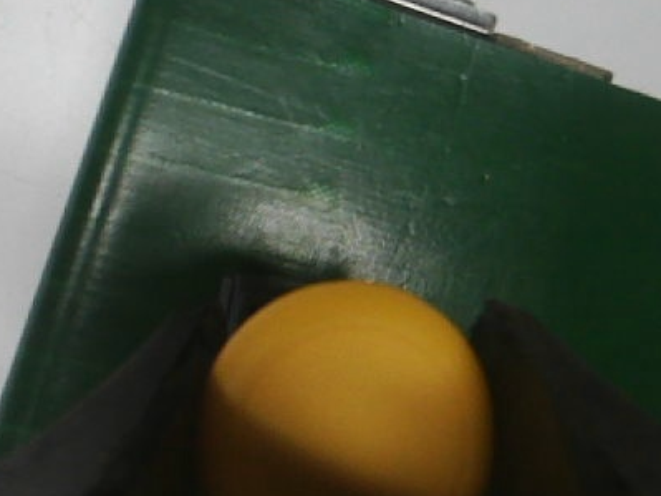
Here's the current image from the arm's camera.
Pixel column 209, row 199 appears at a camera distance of 17.7 cm.
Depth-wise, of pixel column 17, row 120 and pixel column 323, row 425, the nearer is pixel column 323, row 425.
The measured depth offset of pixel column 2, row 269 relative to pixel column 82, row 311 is 6.1 cm.
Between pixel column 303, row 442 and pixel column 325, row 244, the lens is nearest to pixel column 303, row 442.
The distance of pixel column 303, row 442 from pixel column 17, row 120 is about 16.5 cm.
